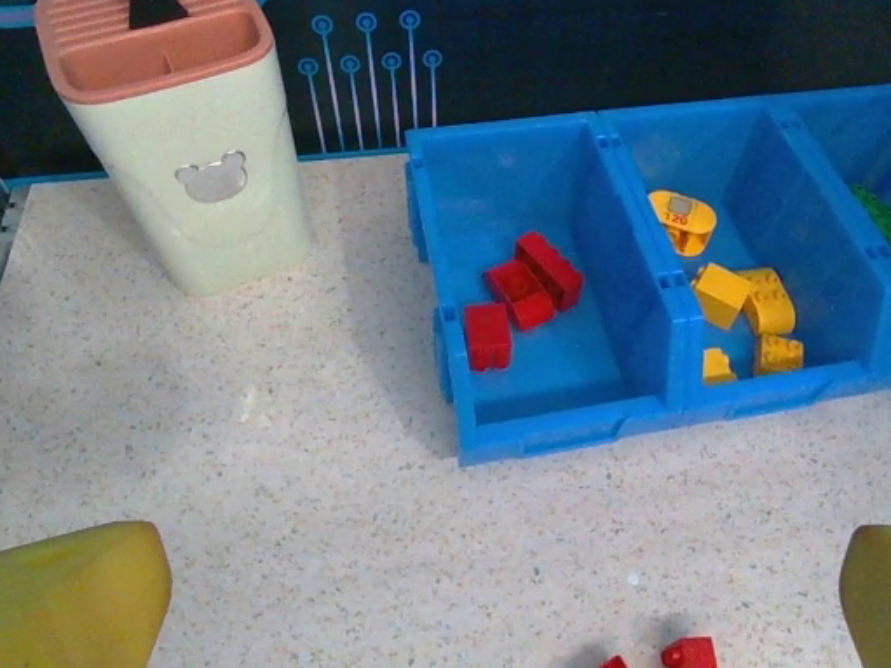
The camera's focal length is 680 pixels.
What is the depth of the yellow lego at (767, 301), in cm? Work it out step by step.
Actual size ≈ 3.7 cm
Edge pixels: (744, 305), (789, 298)
Size in pixels = √((789 − 744)² + (305 − 298)²) = 46 px
Distance from the camera = focal length × actual size / size in pixels = 680 × 3.7 / 46 = 54.7 cm
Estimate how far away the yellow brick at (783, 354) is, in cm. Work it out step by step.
Actual size ≈ 3.5 cm
Edge pixels: (757, 354), (802, 354)
Size in pixels = 802 − 757 = 45 px
Distance from the camera = focal length × actual size / size in pixels = 680 × 3.5 / 45 = 52.9 cm
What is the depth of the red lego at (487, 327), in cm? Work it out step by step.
Actual size ≈ 4.9 cm
Edge pixels: (487, 304), (487, 368)
Size in pixels = 368 − 304 = 64 px
Distance from the camera = focal length × actual size / size in pixels = 680 × 4.9 / 64 = 52.1 cm
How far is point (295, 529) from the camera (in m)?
0.451
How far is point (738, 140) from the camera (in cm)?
57.3
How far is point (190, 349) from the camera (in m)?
0.526
